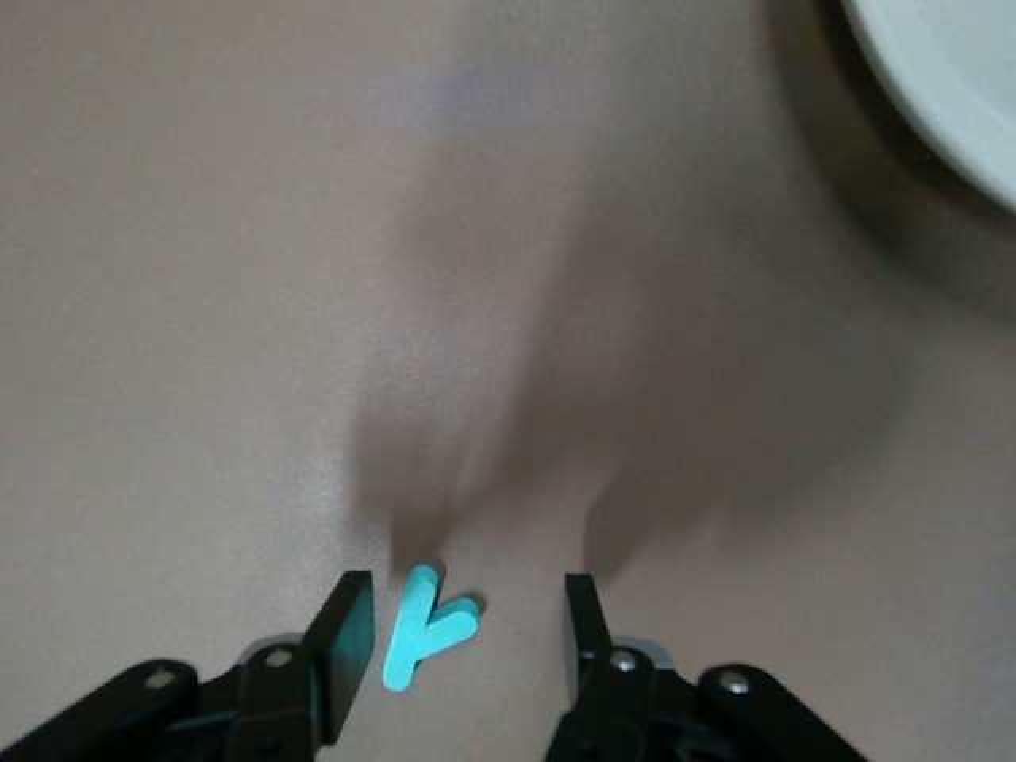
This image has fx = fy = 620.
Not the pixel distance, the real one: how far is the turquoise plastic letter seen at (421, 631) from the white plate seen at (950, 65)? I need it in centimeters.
about 19.5 cm
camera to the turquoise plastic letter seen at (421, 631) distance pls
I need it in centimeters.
about 17.2 cm
